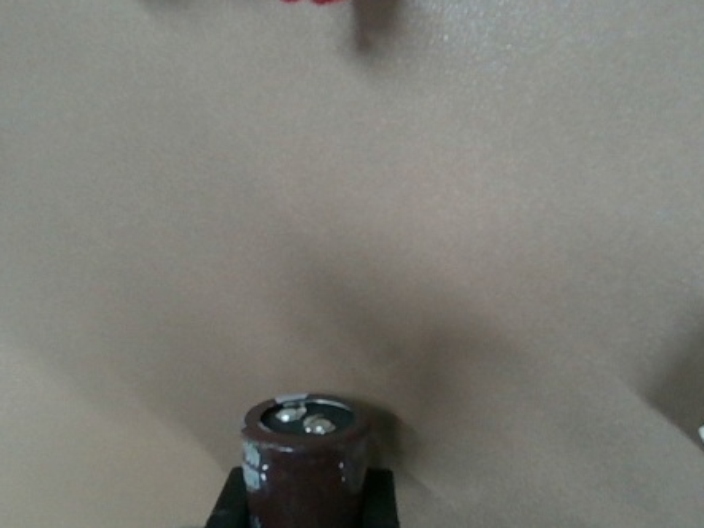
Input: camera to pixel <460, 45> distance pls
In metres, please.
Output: 0.136 m
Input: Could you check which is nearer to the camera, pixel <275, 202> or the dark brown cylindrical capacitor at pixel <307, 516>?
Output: the dark brown cylindrical capacitor at pixel <307, 516>
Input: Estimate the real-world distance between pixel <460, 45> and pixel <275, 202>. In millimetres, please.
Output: 57 mm
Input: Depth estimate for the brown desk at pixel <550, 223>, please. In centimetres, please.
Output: 13.8 cm
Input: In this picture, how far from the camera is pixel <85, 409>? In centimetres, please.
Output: 18.5 cm
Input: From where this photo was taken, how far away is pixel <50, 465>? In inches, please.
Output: 7.6 in
